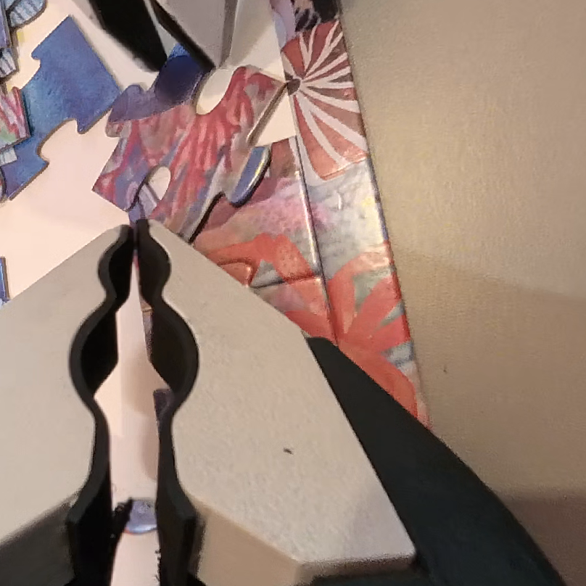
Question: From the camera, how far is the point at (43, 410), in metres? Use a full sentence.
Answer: From where the picture was taken, the point at (43, 410) is about 0.076 m away.

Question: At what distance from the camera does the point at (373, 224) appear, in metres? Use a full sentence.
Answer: In camera coordinates, the point at (373, 224) has a depth of 0.139 m.

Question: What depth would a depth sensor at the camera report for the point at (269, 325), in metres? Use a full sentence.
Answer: The point at (269, 325) appears at a camera distance of 0.100 m.

